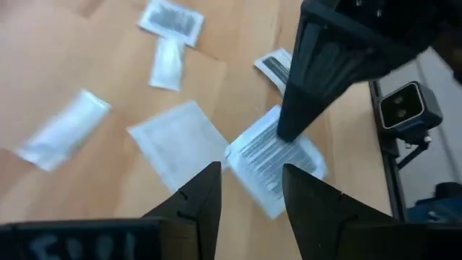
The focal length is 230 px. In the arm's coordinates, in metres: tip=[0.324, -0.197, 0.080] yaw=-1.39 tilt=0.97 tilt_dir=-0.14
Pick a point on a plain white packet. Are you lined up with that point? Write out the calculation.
Plain white packet: pixel (177, 145)
Where the gripper would land if lowered straight down: (206, 206)
Gap right in the picture ~ -0.026 m
Gap up in the picture ~ 0.042 m
Picture right, in the arm's axes = (cos(yaw), sin(yaw)) = (cos(-1.39), sin(-1.39)) = (0.180, -0.984)
Picture up, in the arm's axes = (-sin(yaw), cos(yaw)) = (0.984, 0.180)
Move = gap right * picture right + gap up * picture up = -0.026 * (0.180, -0.984) + 0.042 * (0.984, 0.180) = (0.037, 0.033) m
Target = tip + move = (0.324, -0.197) + (0.037, 0.033) = (0.361, -0.164) m
Distance to move = sqrt(0.037**2 + 0.033**2) = 0.050 m
Lined up (within 0.02 m)? 0.050 >= 0.02, so no
